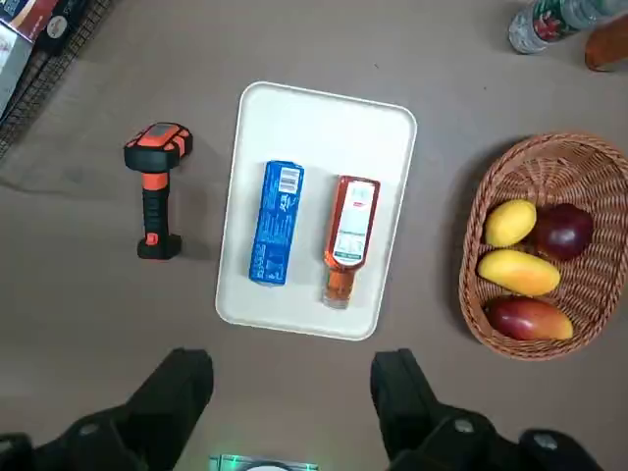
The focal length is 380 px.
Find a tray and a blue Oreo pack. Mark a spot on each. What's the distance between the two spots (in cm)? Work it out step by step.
Tray: pixel (332, 134), depth ≈ 57.0 cm
Blue Oreo pack: pixel (282, 186), depth ≈ 52.8 cm
Gap across the image ≈ 11.0 cm
Depth gap = 57.0 - 52.8 = 4.2 cm
Total distance = sqrt(gap across the image^2 + depth gap^2) = sqrt(11.0^2 + 4.2^2) = 11.8 cm
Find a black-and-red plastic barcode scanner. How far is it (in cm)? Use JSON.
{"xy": [155, 151], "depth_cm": 46.2}
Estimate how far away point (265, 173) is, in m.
0.53
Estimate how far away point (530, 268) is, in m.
0.57
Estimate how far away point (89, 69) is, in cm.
54.4
